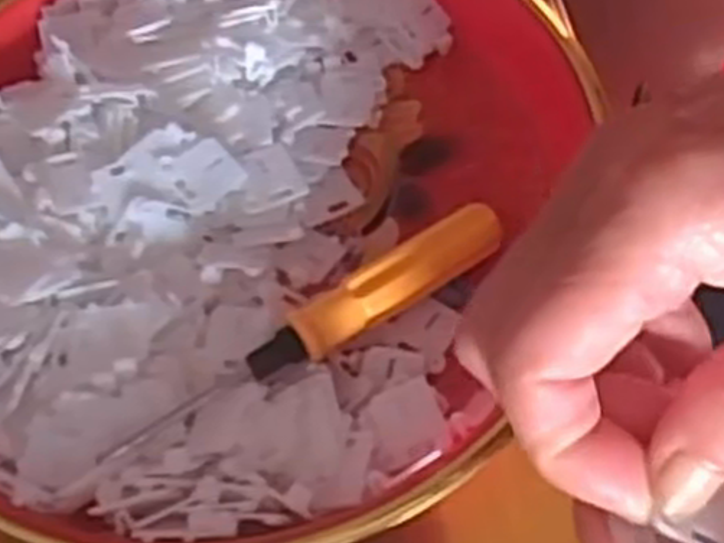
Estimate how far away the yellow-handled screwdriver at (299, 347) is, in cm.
31.2
